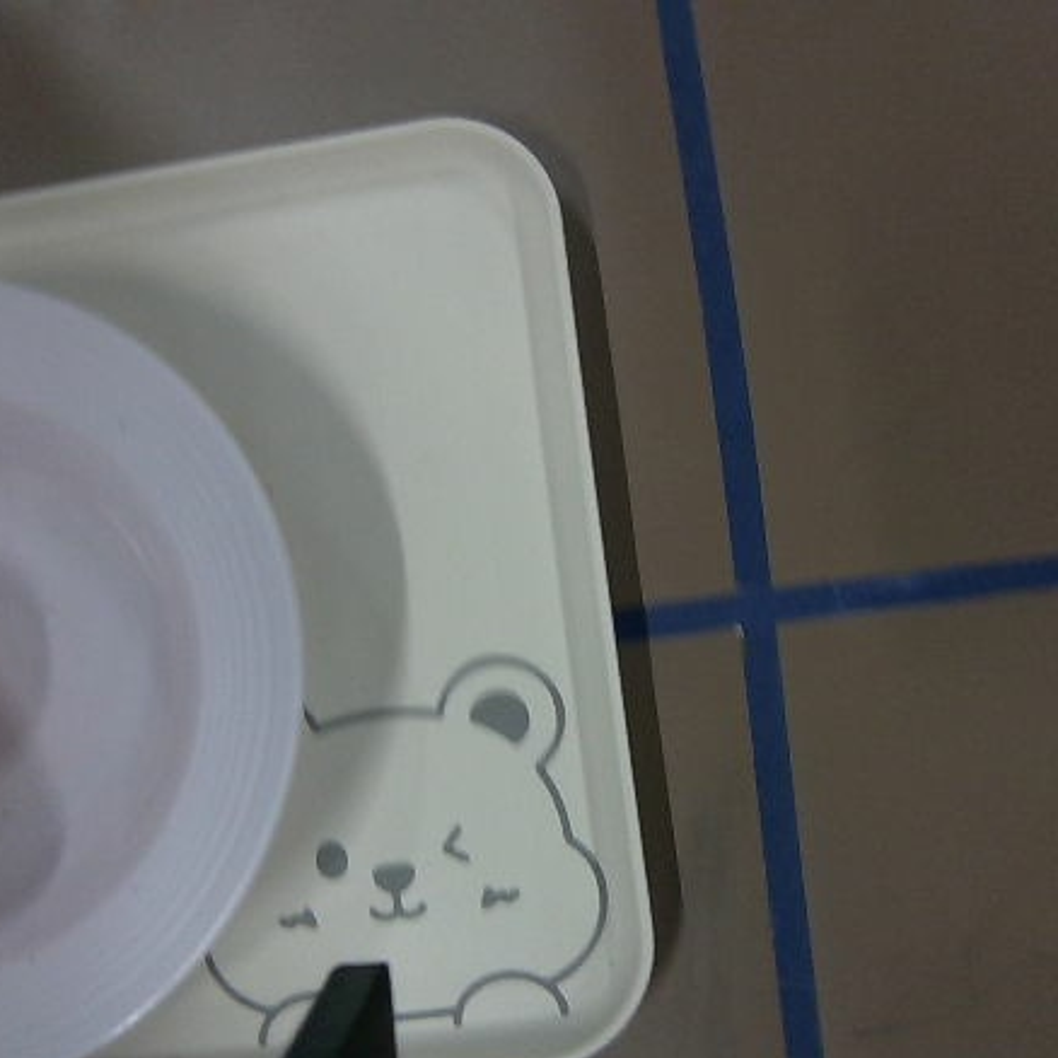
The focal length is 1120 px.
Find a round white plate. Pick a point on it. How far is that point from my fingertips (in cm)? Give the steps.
Where the fingertips would meet: pixel (727, 984), depth ≈ 16.0 cm
Round white plate: pixel (78, 554), depth ≈ 32.8 cm
Ahead = object depth - fingertip depth = 32.8 - 16.0 = 16.8 cm
Right of the fingertips ≈ -17.7 cm
Down from the fingertips ≈ -6.5 cm
Straight-line distance = √(ahead² + right² + down²) = √(16.8² + (-17.7)² + (-6.5)²) = 25.3 cm
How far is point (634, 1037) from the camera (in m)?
0.306
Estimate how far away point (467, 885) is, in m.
0.311
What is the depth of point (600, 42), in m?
0.322
